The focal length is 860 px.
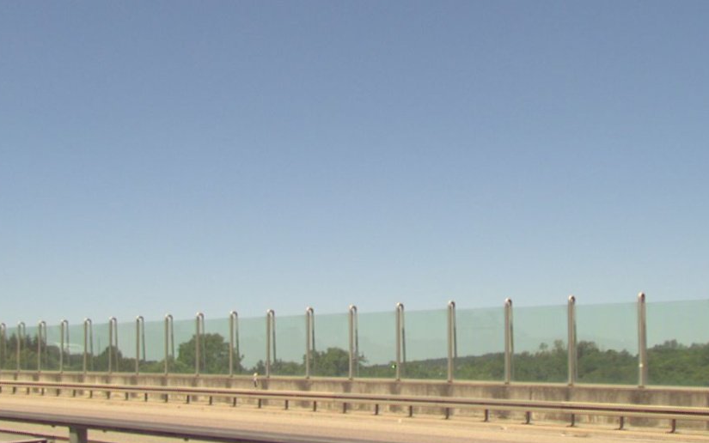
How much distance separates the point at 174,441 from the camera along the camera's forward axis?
54.9ft

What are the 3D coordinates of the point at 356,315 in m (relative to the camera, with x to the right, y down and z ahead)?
(0.03, 3.18, 29.62)

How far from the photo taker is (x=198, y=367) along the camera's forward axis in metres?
34.0

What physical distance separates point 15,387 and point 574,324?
28.2 metres

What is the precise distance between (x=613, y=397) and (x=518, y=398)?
2.84 meters

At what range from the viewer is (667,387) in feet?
74.7

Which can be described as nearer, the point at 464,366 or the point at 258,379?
the point at 464,366

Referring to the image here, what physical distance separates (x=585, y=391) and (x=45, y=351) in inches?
1117

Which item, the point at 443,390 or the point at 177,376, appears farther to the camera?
the point at 177,376

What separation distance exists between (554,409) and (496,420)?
2662 millimetres

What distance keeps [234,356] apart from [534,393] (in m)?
12.8

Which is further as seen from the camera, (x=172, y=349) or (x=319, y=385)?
(x=172, y=349)

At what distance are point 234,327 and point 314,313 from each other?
13.2 ft

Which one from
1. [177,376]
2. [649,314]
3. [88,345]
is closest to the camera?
[649,314]

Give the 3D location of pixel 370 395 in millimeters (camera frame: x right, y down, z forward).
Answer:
(531, 5656, 28412)

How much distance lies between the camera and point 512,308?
2599 centimetres

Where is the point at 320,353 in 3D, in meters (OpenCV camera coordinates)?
(-1.26, 4.62, 30.68)

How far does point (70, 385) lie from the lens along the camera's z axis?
3740cm

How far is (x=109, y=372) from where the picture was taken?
3759cm

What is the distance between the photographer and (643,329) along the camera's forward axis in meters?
23.2

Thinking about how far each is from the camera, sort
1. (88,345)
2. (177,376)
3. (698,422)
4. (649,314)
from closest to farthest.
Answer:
(698,422), (649,314), (177,376), (88,345)

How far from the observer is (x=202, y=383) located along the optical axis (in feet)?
110

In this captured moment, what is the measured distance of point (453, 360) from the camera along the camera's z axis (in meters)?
26.7
